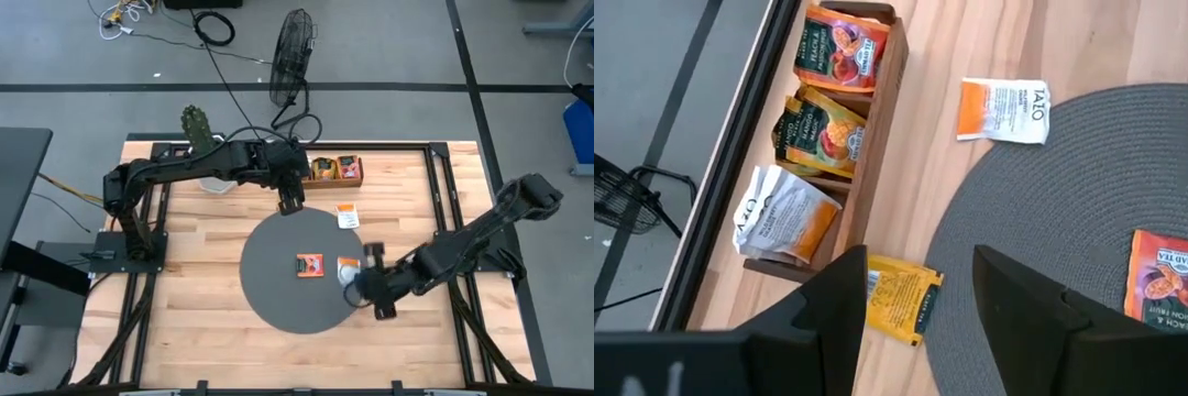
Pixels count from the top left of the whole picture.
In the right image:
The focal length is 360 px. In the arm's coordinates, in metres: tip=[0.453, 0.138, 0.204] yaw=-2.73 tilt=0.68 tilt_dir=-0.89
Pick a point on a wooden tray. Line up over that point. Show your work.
Wooden tray: at (870, 132)
Spot straight below the gripper: (954, 294)
Offset right in the image ≈ -0.059 m
Offset up in the image ≈ 0.129 m
Image right, in the arm's axes = (cos(yaw), sin(yaw)) = (cos(-2.73), sin(-2.73)) = (-0.916, -0.400)
Image up, in the arm's axes = (-sin(yaw), cos(yaw)) = (0.400, -0.916)
Move = offset right × image right + offset up × image up = -0.059 × (-0.916, -0.400) + 0.129 × (0.400, -0.916) = (0.106, -0.095) m
New position = tip + move = (0.453, 0.138) + (0.106, -0.095) = (0.559, 0.043) m
Distance to move = √(0.106² + (-0.095)²) = 0.142 m
Already lined up (within 0.02 m)? 0.142 ≥ 0.02, so no
